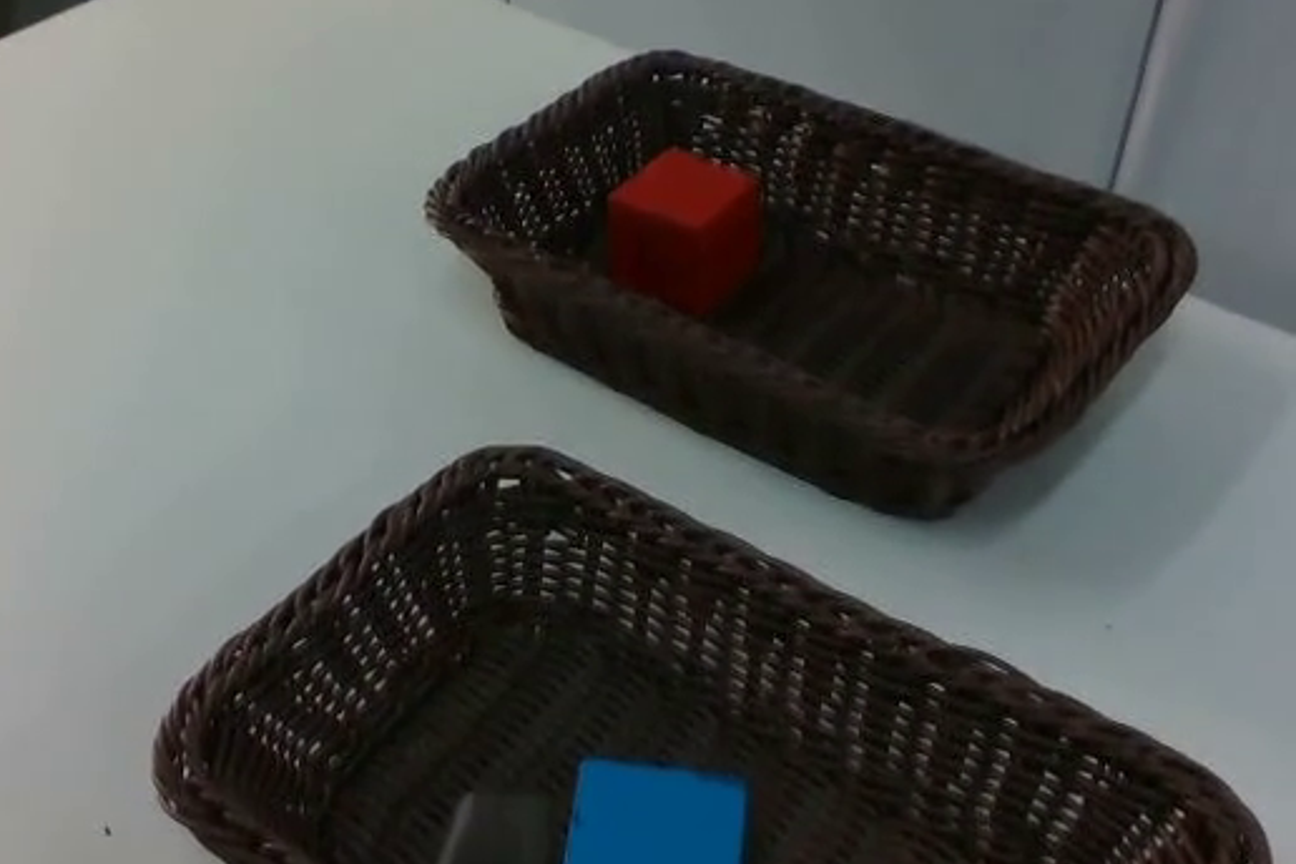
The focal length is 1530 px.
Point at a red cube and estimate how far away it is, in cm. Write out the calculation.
Location: (684, 217)
Edge pixels: (609, 205), (756, 256)
Apparent span = √((756 - 609)² + (256 - 205)²) = 156 px
Real span ≈ 7.2 cm
Depth = focal length · real span / apparent span = 1530 · 7.2 / 156 = 70.6 cm
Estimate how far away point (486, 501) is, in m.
0.554
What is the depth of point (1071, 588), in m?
0.586
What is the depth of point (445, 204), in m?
0.672
